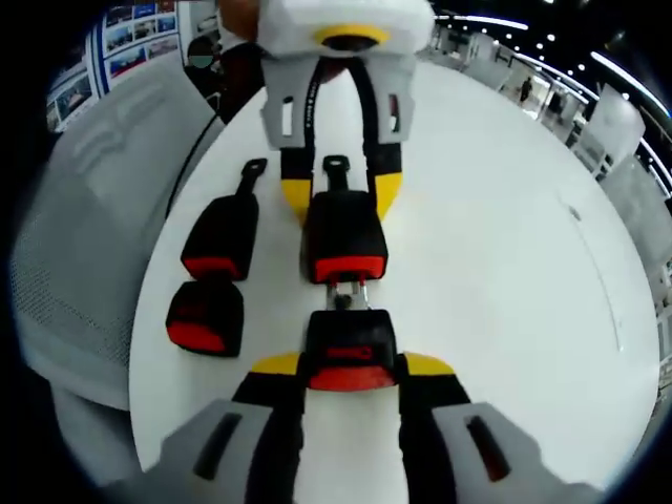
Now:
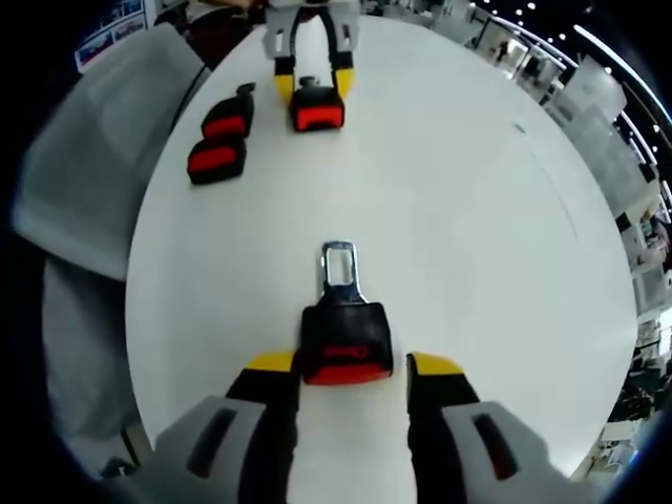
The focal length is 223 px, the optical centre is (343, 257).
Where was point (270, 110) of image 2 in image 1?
[279, 224]
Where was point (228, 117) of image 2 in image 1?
[214, 253]
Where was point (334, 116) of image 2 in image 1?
[370, 267]
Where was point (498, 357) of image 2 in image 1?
out of view
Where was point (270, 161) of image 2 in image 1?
[276, 335]
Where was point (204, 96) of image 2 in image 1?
[207, 169]
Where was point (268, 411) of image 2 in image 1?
on the gripper
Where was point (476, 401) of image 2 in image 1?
on the gripper
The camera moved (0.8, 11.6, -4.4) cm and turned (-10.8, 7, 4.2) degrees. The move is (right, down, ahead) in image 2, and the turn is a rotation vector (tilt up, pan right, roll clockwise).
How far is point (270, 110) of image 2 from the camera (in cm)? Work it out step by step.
Match in image 1: (279, 224)
Lens distortion: too large to triangulate
Depth by eye ≈ 21.0 cm
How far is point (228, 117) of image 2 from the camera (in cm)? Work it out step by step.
Match in image 1: (214, 253)
Lens distortion: too large to triangulate
Depth by eye ≈ 16.0 cm
